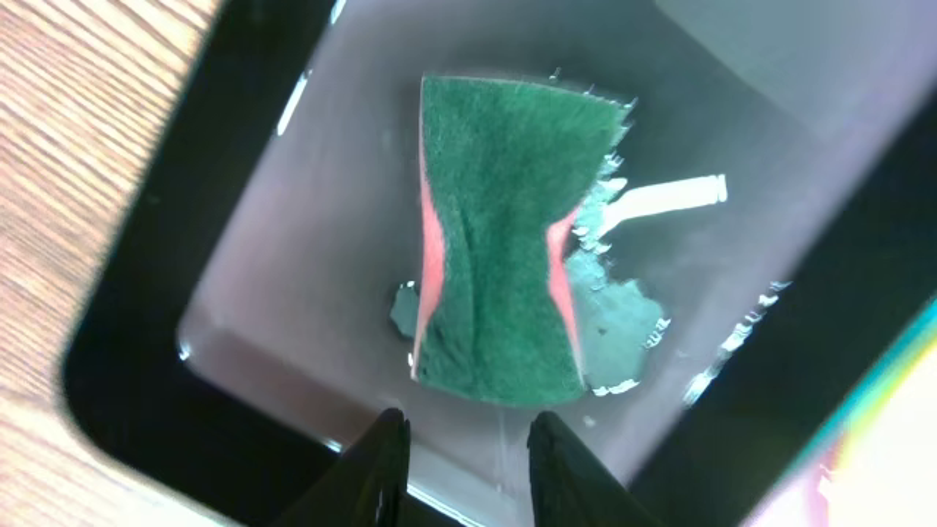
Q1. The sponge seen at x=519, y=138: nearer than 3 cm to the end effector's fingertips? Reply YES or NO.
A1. NO

